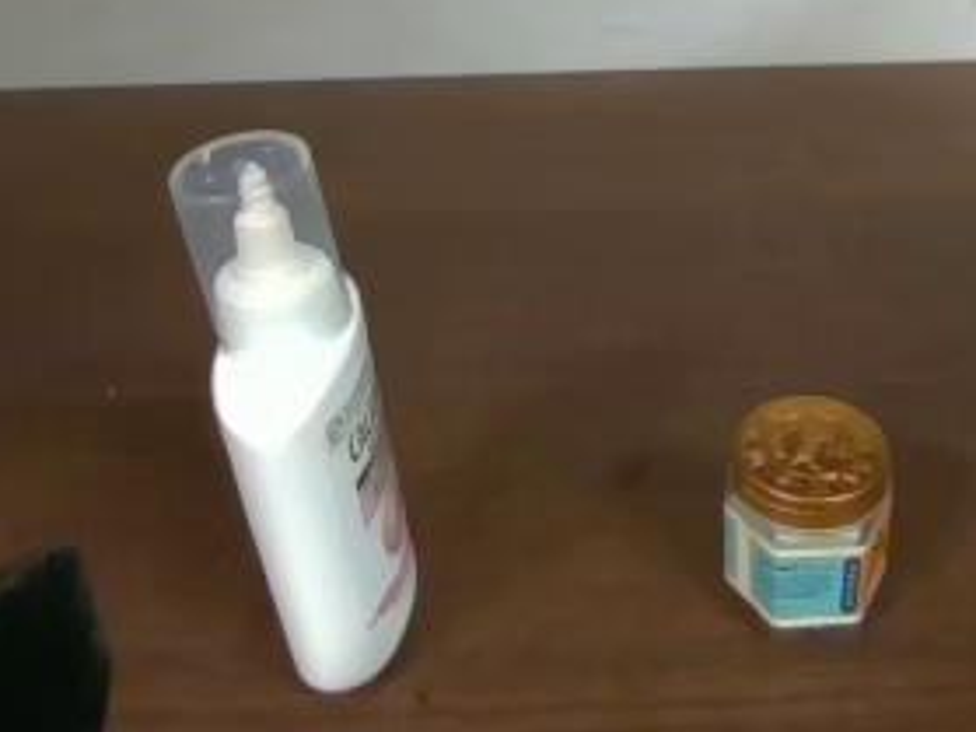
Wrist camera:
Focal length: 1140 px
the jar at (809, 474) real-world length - 5.9 cm
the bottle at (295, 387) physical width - 3.3 cm
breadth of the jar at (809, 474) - 4.1 cm
